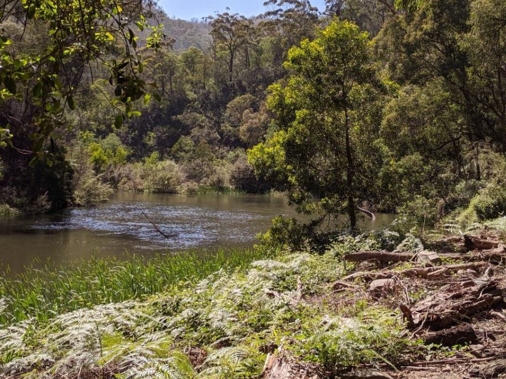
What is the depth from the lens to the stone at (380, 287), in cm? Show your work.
Edges: (368, 287), (394, 287)
True span across the view ≈ 26.3 cm
Span in the image = 394 - 368 = 26 px
Focal length ≈ 520 px
Depth = focal length · true span / span in the image = 520 · 26.3 / 26 = 526.0 cm
